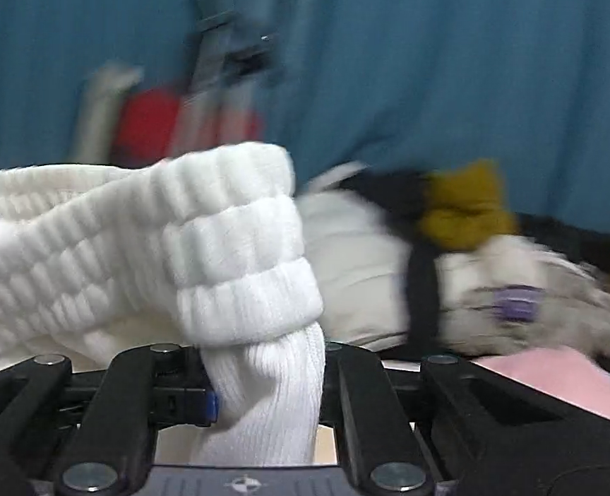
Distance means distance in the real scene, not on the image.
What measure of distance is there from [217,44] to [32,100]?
0.67 meters

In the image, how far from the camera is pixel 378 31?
1.45 meters

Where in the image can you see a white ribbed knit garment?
[72,270]

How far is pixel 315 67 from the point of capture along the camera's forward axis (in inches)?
58.18

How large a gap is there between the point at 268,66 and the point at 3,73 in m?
0.91

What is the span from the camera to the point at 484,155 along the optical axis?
5.255 ft

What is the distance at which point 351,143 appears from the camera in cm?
156.0

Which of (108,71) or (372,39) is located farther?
(372,39)

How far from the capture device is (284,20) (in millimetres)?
1426

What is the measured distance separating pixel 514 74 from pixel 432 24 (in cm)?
31.4

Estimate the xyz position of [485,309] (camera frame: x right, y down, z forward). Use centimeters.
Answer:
(41.3, 14.4, 116.0)

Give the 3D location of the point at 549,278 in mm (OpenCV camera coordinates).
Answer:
(591, 83, 1181)

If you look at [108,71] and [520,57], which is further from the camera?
[520,57]

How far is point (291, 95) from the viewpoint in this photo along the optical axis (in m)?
1.50

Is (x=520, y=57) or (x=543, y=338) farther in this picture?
(x=520, y=57)

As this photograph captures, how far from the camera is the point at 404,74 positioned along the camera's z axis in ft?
4.93

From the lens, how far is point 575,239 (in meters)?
1.33

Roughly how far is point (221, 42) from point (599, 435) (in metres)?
1.29
